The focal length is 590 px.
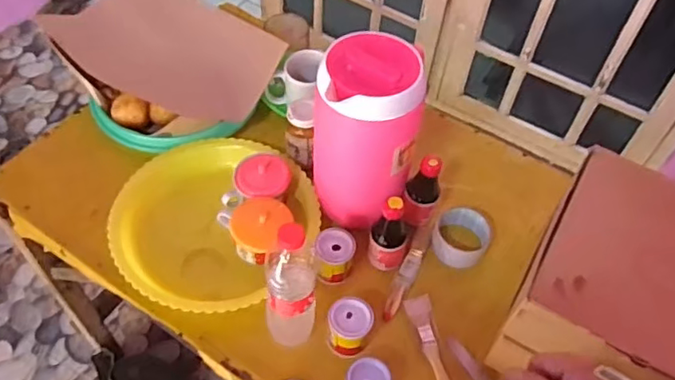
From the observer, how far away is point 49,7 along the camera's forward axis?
2300 millimetres

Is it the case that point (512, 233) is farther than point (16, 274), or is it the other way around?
point (16, 274)

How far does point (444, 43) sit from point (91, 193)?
1133 millimetres

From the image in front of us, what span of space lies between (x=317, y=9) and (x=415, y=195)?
1.156m

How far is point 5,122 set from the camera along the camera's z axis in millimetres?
1959

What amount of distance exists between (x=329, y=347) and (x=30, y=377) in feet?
3.424

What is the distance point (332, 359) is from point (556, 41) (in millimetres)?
1818

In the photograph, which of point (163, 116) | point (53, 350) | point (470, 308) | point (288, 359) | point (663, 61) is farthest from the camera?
point (663, 61)

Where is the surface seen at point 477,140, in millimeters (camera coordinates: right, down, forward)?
(242, -86, 1013)

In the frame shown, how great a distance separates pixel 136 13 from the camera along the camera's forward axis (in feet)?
3.420

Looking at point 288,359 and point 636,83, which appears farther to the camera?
point 636,83

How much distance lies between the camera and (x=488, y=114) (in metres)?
1.789

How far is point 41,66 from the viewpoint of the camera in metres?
2.115

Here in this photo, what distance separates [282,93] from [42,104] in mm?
1350

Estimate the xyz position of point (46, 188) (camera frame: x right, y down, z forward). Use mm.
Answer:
(-437, -3, 882)

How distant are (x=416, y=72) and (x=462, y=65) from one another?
3.436 ft

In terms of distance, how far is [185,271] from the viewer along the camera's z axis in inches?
33.13

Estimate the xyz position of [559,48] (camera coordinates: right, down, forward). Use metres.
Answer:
(0.834, -0.531, 2.199)

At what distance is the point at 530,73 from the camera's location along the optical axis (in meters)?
1.617

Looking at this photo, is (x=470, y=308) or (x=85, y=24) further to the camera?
(x=85, y=24)

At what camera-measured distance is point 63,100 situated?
2042mm

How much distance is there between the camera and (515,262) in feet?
3.007

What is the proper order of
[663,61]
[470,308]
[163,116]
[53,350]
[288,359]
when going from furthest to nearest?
1. [663,61]
2. [53,350]
3. [163,116]
4. [470,308]
5. [288,359]
